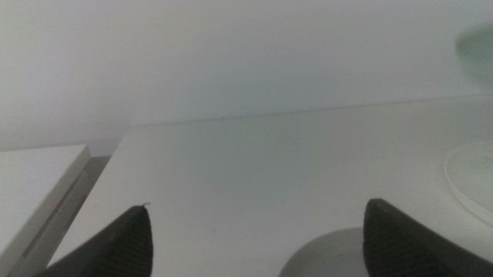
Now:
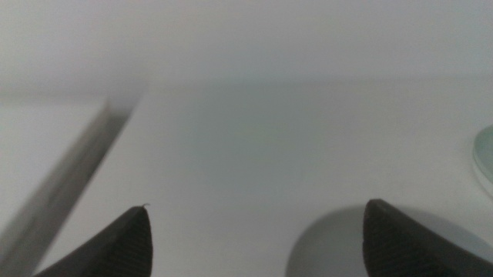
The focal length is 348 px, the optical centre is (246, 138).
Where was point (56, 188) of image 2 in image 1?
[35, 227]
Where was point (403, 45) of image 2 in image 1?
[372, 68]
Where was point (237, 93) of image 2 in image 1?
[217, 122]
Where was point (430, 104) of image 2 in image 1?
[402, 122]
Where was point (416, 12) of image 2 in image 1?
[381, 37]
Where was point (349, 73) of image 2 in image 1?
[324, 97]
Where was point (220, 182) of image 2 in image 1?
[202, 210]
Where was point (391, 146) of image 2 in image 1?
[368, 164]
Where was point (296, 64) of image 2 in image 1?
[272, 91]
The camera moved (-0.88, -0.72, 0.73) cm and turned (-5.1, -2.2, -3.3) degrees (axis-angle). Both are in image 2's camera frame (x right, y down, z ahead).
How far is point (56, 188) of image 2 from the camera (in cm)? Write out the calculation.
In image 1: (35, 227)
Lens distortion: small
Without the rotation = (35, 227) rotated by (5.1, 2.2, 3.3) degrees = (53, 182)
Shift in y = 182 - 188 = -6 px, too small to triangulate
Depth by eye ≈ 44.1 cm
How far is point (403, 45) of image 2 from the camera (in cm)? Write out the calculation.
In image 1: (372, 68)
Lens distortion: small
Without the rotation = (372, 68) rotated by (5.1, 2.2, 3.3) degrees = (395, 42)
Shift in x = 395 - 403 = -8 px, too small to triangulate
Depth by eye ≈ 58.8 cm
